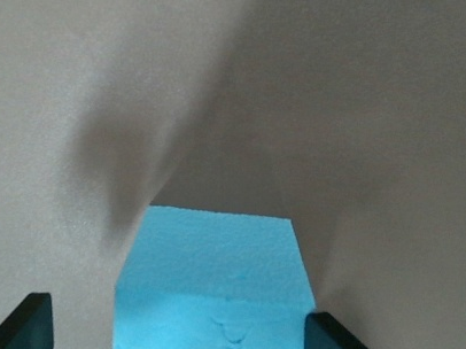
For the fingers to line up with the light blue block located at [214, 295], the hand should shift 11 mm right.
